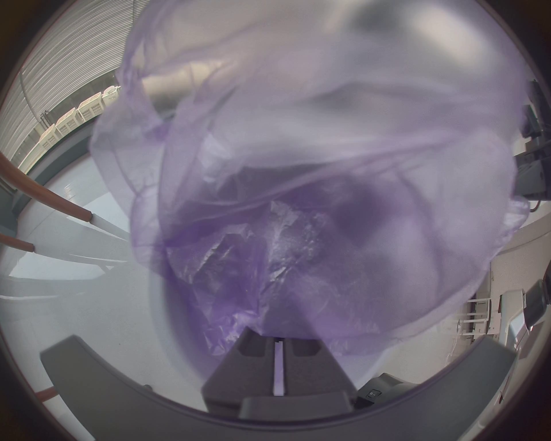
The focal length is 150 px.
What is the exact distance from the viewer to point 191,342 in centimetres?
20.9
